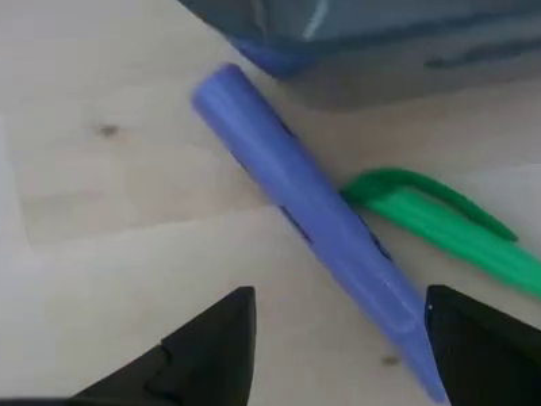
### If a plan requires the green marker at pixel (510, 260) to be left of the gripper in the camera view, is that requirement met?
no

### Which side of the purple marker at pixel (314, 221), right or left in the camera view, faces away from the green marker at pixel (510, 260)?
left

